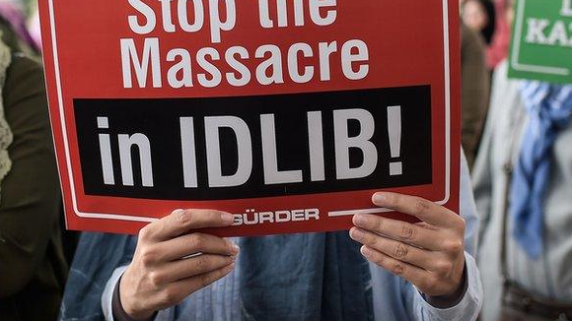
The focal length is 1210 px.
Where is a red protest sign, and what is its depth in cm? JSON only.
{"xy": [252, 74], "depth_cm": 140.7}
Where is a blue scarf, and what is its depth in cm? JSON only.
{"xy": [276, 266], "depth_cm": 157.8}
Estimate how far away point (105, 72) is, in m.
1.440
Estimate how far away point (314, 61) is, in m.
1.405
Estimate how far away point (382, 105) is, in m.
1.412
